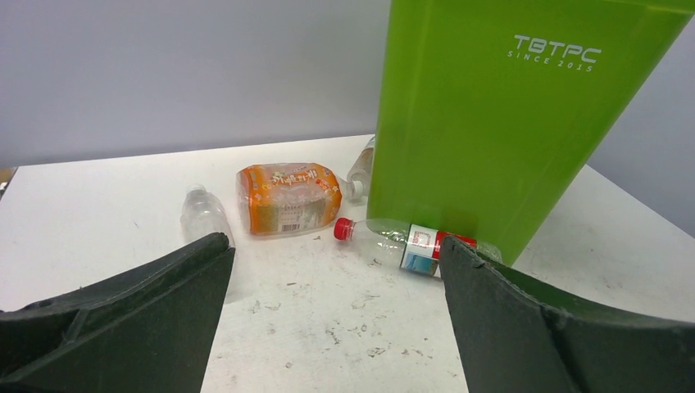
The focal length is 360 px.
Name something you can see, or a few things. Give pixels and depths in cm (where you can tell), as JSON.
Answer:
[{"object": "red-capped bottle", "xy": [402, 241], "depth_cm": 47.9}, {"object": "orange bottle", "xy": [287, 196], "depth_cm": 51.4}, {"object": "clear bottle", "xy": [203, 214]}]

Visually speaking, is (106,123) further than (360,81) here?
No

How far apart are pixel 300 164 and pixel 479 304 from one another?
1.620 feet

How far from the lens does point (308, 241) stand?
53.6cm

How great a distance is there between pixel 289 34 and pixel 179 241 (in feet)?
1.282

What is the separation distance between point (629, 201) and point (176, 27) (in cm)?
88.9

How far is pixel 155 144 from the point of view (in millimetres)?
660

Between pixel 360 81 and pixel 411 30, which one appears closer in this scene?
pixel 411 30

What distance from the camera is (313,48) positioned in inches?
25.28

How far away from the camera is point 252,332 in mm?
417

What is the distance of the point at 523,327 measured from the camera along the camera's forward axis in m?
0.076

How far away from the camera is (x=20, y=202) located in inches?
21.08

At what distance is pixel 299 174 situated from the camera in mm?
552

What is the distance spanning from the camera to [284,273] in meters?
0.486

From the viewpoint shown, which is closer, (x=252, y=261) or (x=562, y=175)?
(x=562, y=175)

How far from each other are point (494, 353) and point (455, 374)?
35.9 centimetres

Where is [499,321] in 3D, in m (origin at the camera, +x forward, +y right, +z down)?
(0.089, 0.039, 0.030)

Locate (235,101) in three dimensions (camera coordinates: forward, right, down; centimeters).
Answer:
(65.9, -20.5, -18.5)
